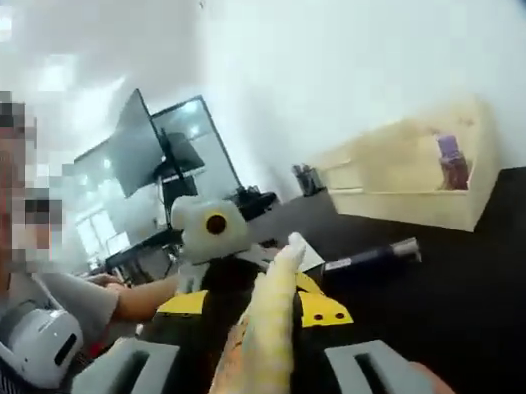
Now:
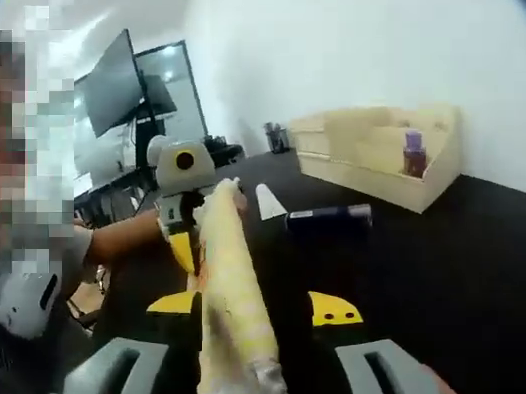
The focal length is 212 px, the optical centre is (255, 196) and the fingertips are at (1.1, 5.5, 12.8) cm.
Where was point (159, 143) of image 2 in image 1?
[182, 205]
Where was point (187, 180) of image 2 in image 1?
[219, 246]
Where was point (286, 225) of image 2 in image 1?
[322, 279]
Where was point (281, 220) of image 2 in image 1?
[317, 273]
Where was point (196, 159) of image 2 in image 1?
[228, 220]
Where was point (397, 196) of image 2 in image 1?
[443, 217]
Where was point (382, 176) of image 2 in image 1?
[422, 198]
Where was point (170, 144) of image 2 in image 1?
[195, 206]
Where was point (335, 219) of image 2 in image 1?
[378, 263]
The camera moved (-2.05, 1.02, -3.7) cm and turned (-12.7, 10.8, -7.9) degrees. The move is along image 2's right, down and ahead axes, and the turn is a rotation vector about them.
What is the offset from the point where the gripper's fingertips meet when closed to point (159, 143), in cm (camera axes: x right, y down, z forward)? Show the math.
Same point in image 1: (182, 205)
Lens distortion: too large to triangulate
Depth ≈ 24.9 cm
Right of the camera ≈ -12.4 cm
Down from the camera ≈ -6.8 cm
Offset = (right, down, depth) - fingertips = (-12.4, -6.8, 24.9) - (1.1, 5.5, 12.8) = (-13.5, -12.3, 12.1) cm
Would closing now pinch that exact spot? no
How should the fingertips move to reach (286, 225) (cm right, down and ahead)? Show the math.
Same point in image 1: (322, 279)
Lens distortion: too large to triangulate
Depth ≈ 29.3 cm
Right of the camera = (x - centre x) · depth / focal length = (286 - 255) · 29.3 / 212 = 4.3 cm
Down from the camera = (y - centre y) · depth / focal length = (225 - 196) · 29.3 / 212 = 4.0 cm
Offset = (right, down, depth) - fingertips = (4.3, 4.0, 29.3) - (1.1, 5.5, 12.8) = (3.2, -1.5, 16.5) cm
Would closing now pinch that exact spot? no
